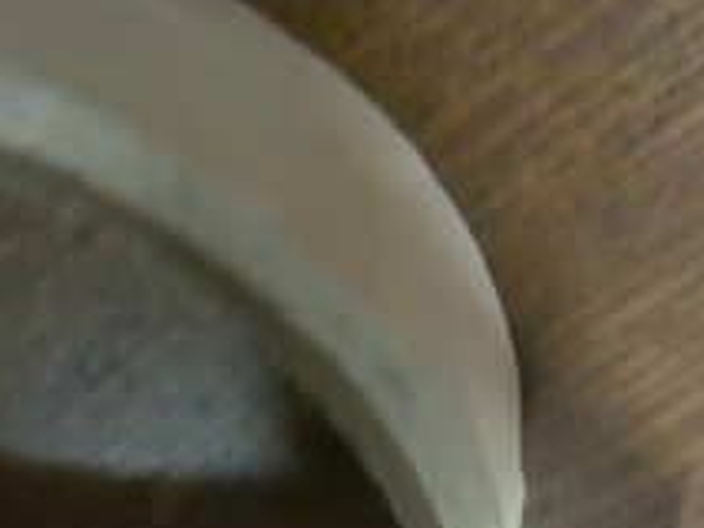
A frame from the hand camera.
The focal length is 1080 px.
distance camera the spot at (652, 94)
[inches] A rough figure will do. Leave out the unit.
3
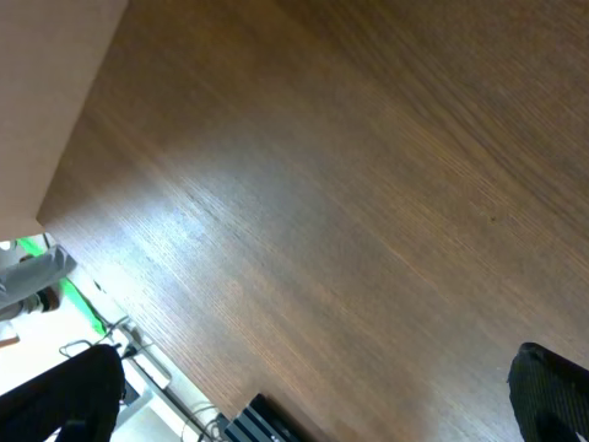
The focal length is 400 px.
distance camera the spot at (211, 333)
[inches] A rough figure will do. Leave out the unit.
18
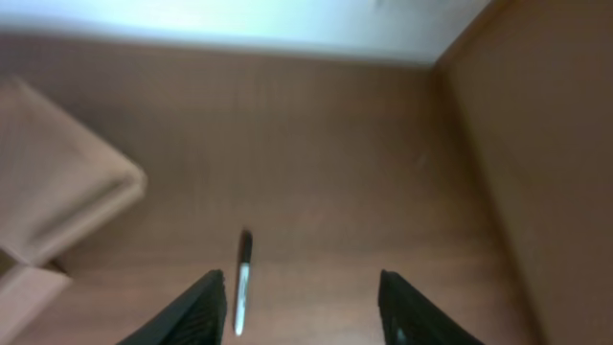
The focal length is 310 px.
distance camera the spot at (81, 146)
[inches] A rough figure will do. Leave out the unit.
18
